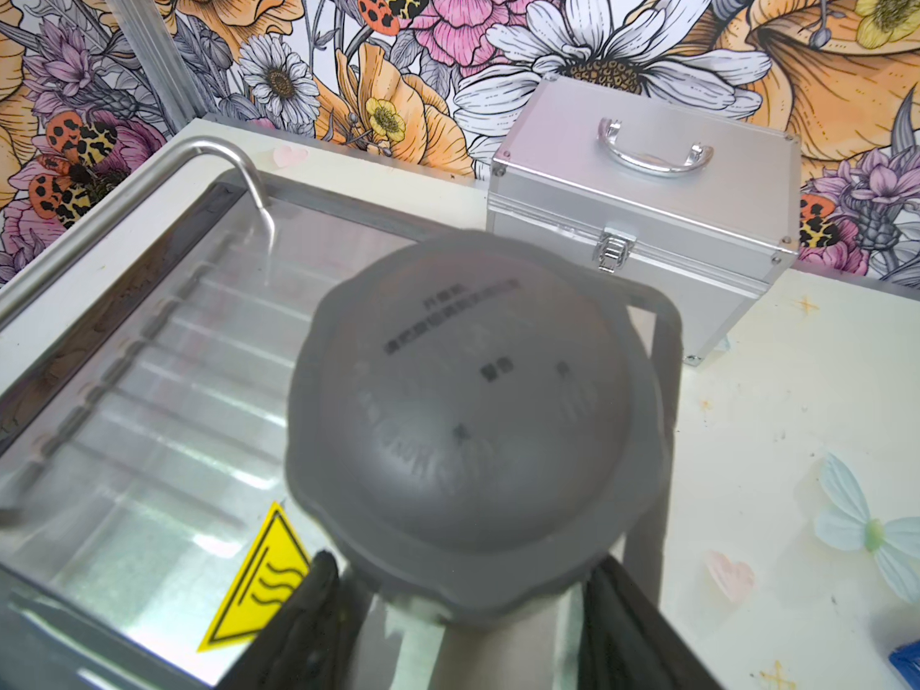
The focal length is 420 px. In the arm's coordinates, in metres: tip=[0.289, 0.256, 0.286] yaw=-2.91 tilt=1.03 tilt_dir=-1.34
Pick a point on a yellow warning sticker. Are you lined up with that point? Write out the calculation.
Yellow warning sticker: at (258, 605)
Where the gripper would land if it went straight down: (467, 607)
Offset right in the picture ~ -0.051 m
Offset up in the picture ~ -0.007 m
Picture right, in the arm's axes = (cos(yaw), sin(yaw)) = (cos(-2.91), sin(-2.91)) = (-0.973, -0.230)
Picture up, in the arm's axes = (-sin(yaw), cos(yaw)) = (0.230, -0.973)
Move = offset right * picture right + offset up * picture up = -0.051 * (-0.973, -0.230) + (-0.007) * (0.230, -0.973) = (0.048, 0.019) m
Goal = tip + move = (0.289, 0.256) + (0.048, 0.019) = (0.337, 0.275) m
Length of the move = sqrt(0.048**2 + 0.019**2) = 0.052 m
Lined up (within 0.02 m)? 0.052 >= 0.02, so no
